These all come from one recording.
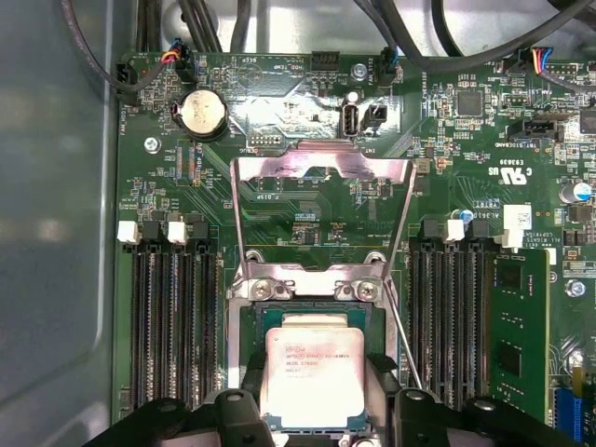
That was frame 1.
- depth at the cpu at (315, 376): 0.156 m
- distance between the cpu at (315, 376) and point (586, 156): 0.161 m
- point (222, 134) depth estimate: 0.169 m
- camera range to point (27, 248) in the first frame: 0.116 m
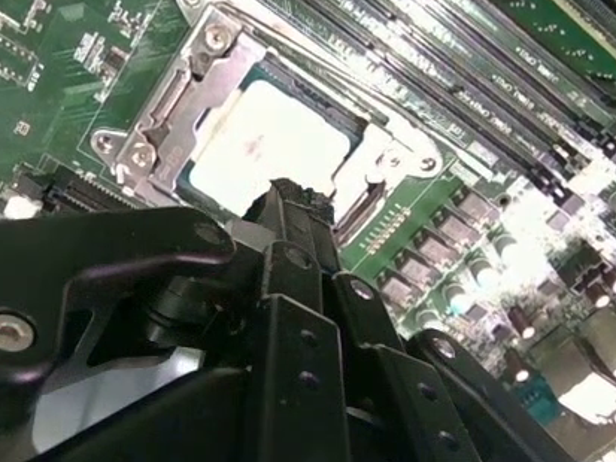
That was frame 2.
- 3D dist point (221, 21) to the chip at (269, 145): 0.040 m
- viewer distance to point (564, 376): 0.228 m
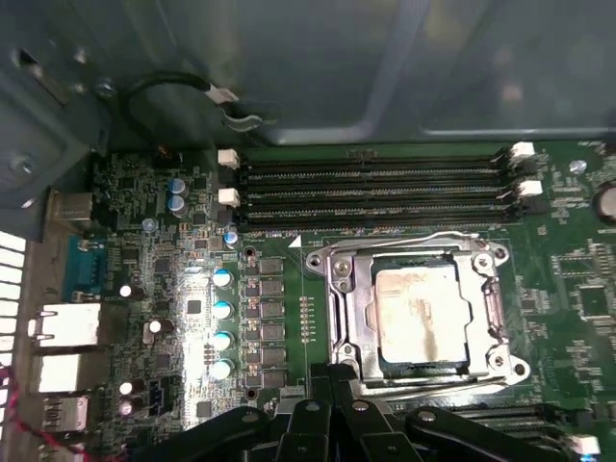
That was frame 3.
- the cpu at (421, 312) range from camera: 0.177 m
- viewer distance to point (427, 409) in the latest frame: 0.111 m
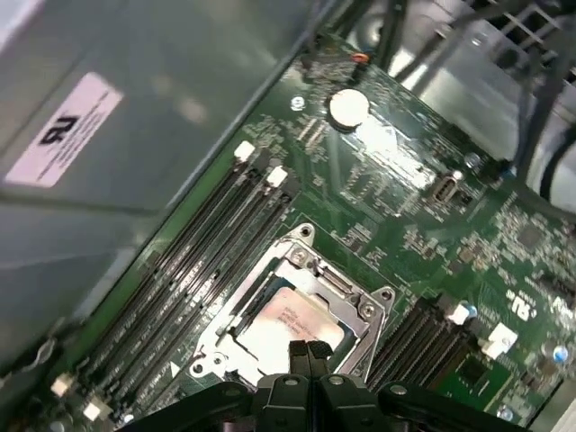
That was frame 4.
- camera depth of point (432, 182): 0.195 m
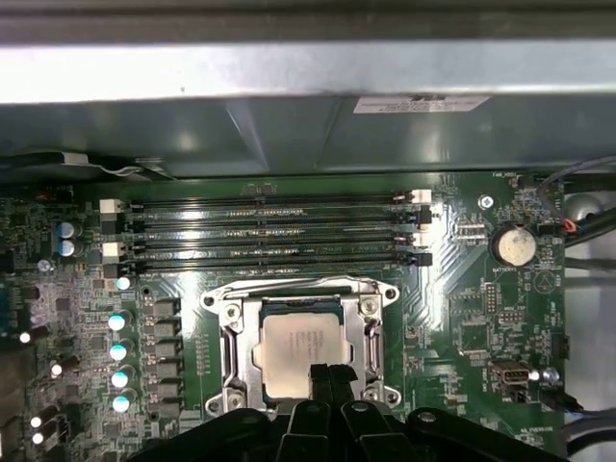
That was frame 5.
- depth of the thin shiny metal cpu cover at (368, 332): 0.195 m
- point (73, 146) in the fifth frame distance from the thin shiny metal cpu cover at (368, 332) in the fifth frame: 0.153 m
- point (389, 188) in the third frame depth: 0.198 m
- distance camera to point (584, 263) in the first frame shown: 0.169 m
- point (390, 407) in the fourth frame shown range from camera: 0.106 m
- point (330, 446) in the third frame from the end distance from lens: 0.092 m
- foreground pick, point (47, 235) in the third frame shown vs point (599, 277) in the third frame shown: Point (47, 235) in the third frame shown
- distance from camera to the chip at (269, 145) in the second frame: 0.191 m
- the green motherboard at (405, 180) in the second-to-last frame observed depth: 0.195 m
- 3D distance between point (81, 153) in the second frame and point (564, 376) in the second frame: 0.193 m
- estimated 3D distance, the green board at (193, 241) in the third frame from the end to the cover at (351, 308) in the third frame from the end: 0.084 m
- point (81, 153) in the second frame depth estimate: 0.196 m
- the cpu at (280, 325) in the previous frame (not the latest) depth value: 0.185 m
